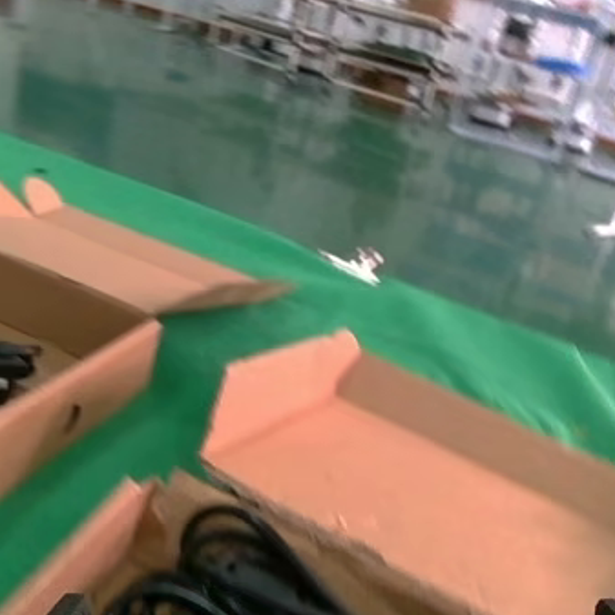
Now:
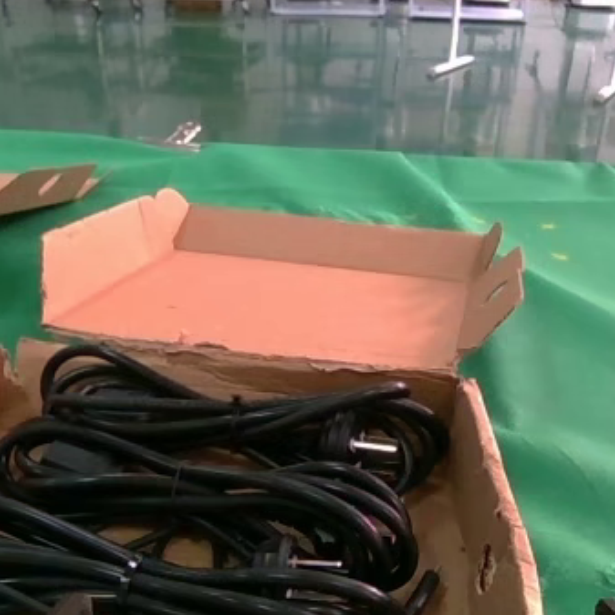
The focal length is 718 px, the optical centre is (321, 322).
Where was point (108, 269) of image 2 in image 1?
[274, 408]
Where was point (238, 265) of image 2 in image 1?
[396, 436]
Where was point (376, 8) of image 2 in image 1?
[550, 152]
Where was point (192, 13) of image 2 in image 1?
[374, 109]
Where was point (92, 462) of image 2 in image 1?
out of view
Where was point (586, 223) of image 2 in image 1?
out of view
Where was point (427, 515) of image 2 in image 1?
out of view
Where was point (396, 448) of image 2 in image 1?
out of view
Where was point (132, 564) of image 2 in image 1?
out of view
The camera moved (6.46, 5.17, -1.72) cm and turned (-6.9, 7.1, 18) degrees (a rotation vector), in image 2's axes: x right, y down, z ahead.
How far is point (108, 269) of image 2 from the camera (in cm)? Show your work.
In image 1: (274, 408)
Lens distortion: small
Without the rotation = (274, 408) rotated by (6.9, -7.1, -18) degrees = (201, 347)
Disparity in x = 201 − 108 = 93 px
Pixels from centre = 201 − 321 = -120 px
Depth = (focal length × move right − pixels from centre × move ahead) / disparity = (718 × 6.46 − (-120) × (-1.72)) / 93 = (4638.28 − 206.4) / 93 = 4431.88 / 93 = 47.7 cm
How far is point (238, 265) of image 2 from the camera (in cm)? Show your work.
In image 1: (396, 436)
Lens distortion: small
Without the rotation = (396, 436) rotated by (6.9, -7.1, -18) degrees = (325, 335)
Disparity in x = 325 − 238 = 87 px
Pixels from centre = 325 − 321 = 4 px
Depth = (focal length × move right − pixels from centre × move ahead) / disparity = (718 × 6.46 − 4 × (-1.72)) / 87 = (4638.28 − (-6.88)) / 87 = 4645.16 / 87 = 53.4 cm
